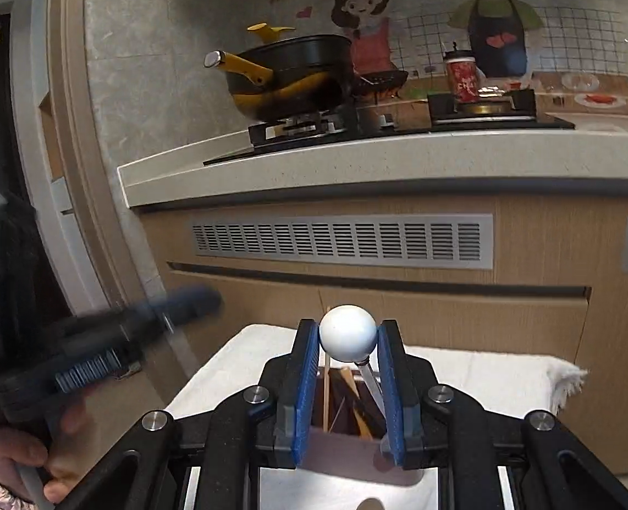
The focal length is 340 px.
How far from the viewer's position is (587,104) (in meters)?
0.62

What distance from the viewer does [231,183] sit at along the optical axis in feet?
1.82

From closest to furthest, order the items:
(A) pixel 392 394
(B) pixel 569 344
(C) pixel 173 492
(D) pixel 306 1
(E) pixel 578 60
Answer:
(C) pixel 173 492
(A) pixel 392 394
(B) pixel 569 344
(E) pixel 578 60
(D) pixel 306 1

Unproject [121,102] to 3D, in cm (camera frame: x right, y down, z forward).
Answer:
(-50.4, -37.8, 70.1)

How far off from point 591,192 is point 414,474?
39.3cm

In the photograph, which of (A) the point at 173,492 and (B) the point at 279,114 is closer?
(A) the point at 173,492

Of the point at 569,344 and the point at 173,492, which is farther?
the point at 569,344

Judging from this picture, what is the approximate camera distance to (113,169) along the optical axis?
28.10 inches

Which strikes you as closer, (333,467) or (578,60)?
(333,467)

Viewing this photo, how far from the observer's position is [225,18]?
955 millimetres

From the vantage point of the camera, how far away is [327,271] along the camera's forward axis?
1.852 ft

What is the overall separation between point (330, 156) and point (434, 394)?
1.324 feet

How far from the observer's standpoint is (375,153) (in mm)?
411

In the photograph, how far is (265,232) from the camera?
59.5 centimetres

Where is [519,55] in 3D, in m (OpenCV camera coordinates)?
(0.543, -0.541, 0.670)

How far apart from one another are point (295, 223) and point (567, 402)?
0.58 metres

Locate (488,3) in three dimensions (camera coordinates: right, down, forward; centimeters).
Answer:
(45.8, -68.8, 64.1)

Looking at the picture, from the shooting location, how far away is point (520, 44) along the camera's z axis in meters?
0.65

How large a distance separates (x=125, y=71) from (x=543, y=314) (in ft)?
3.42

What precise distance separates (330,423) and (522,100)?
1.930ft

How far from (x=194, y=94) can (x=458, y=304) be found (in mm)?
925

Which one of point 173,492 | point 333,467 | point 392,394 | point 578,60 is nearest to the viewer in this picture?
point 173,492

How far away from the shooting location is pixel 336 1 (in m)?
0.84
